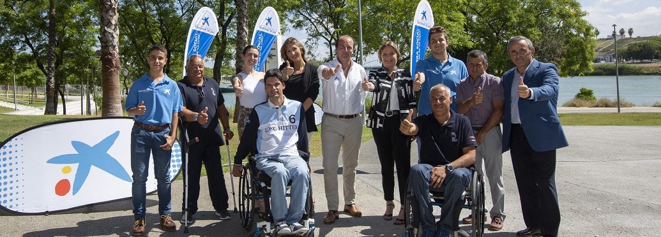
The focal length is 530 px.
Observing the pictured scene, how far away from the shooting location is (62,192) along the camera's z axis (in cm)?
517

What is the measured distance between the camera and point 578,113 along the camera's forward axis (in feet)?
97.0

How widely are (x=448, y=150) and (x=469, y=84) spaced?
763mm

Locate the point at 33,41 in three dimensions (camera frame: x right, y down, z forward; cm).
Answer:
(-1764, -457, 3139)

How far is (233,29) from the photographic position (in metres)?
28.9

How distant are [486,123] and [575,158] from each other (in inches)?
232

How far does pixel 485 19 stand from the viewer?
123ft

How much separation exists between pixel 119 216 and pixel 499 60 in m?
33.4

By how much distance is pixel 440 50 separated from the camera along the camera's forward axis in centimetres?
475

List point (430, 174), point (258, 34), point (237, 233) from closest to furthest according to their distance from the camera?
point (430, 174)
point (237, 233)
point (258, 34)

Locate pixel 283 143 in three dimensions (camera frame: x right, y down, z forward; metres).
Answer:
(-0.40, 0.22, 4.54)

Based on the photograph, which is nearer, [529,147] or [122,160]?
[529,147]

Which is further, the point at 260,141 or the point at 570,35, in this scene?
the point at 570,35

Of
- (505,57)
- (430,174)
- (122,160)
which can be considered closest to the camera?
(430,174)

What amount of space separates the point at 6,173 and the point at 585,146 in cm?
1063

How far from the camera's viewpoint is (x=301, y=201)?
4157mm

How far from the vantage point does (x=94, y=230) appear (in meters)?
4.74

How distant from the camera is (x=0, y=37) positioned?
99.7 feet

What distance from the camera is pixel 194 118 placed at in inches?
190

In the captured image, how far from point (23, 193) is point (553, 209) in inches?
184

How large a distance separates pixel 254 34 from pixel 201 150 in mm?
4318

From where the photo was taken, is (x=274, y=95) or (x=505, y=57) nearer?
(x=274, y=95)

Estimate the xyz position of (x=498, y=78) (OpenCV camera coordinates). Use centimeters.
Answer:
(146, -35, 465)
